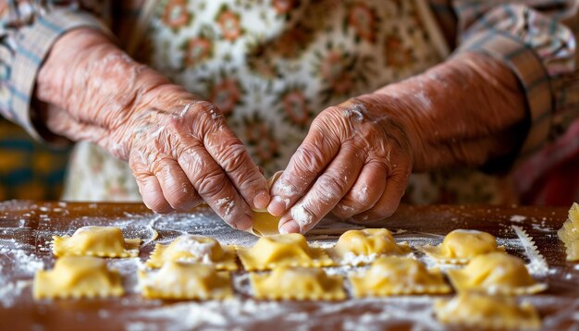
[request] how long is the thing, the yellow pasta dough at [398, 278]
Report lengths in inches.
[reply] 2.0 in.
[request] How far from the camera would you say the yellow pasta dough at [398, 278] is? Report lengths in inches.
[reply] 24.8 in.
